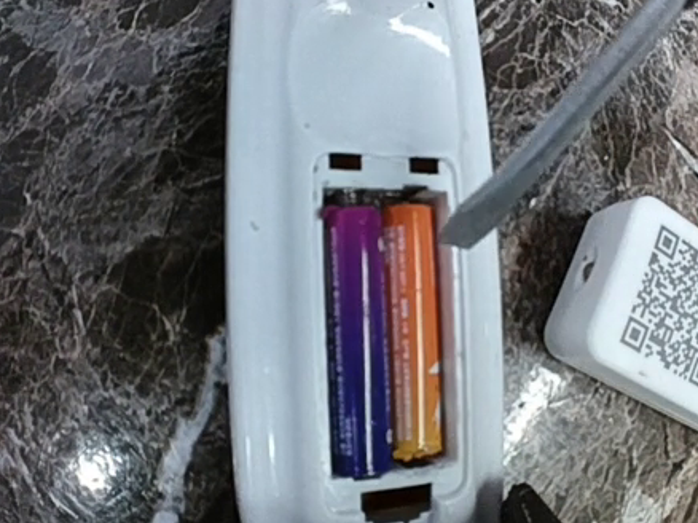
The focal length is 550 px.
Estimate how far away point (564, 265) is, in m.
0.12
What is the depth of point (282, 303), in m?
0.08
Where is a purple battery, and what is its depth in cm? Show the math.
Pixel: (357, 343)
Edge pixels: (354, 208), (362, 478)
Apparent size = √((362 − 354)² + (478 − 208)²) = 270 px
Actual size ≈ 4.2 cm
Distance = focal length × actual size / apparent size = 550 × 4.2 / 270 = 8.6 cm
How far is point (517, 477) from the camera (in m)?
0.10
